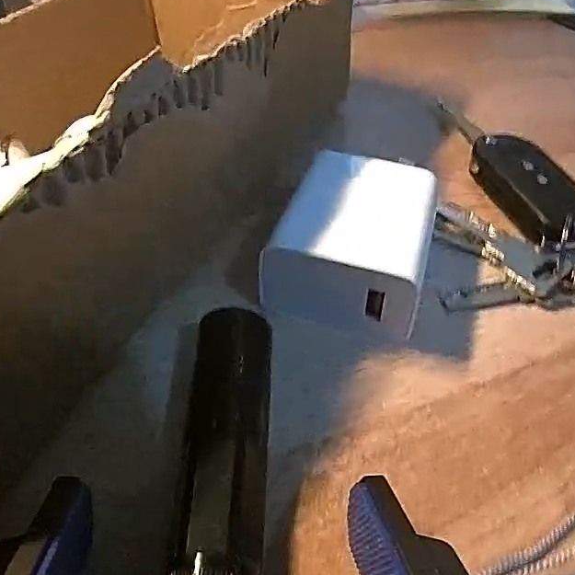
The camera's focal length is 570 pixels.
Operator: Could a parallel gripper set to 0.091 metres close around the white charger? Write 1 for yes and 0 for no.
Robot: 1
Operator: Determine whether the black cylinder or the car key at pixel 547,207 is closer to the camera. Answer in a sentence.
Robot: It's the black cylinder.
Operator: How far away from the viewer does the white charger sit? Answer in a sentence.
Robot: That's 0.149 metres.
